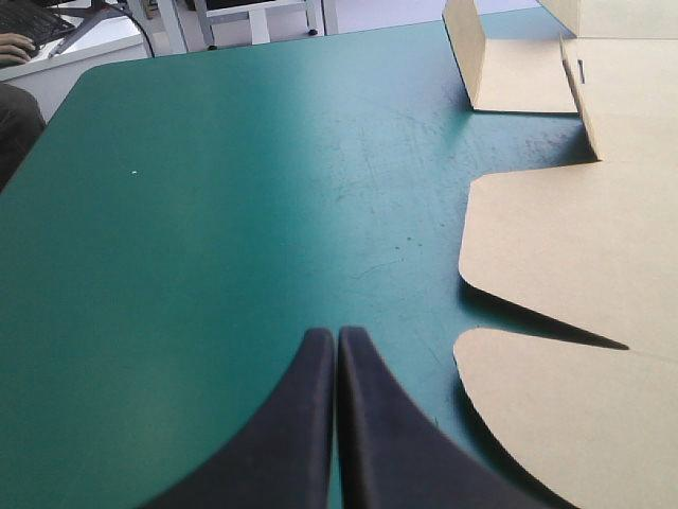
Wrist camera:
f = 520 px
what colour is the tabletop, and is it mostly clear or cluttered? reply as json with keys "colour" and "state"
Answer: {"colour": "dark teal green", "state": "mostly clear"}
How far off is the spot at (466, 194) from the box located at (572, 245), in mm?
Answer: 91
If I'm looking through this camera, how far away is the spot at (139, 274), in mm?
Answer: 399
Estimate the true distance between the spot at (642, 17) and the spot at (373, 398). (in mm)
Answer: 698
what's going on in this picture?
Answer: a dark two-fingered gripper is over a green table, with an open tan cardboard box on the right and part of a person's hand at the top left.
Can you tell how far the box located at (572, 245) is from the camera, in mm?
Answer: 369
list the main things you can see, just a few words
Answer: green table, open cardboard box, dark gripper fingers, part of a person's hand
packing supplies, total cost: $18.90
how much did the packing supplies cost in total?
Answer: the packing supplies cost $18.90 in total.
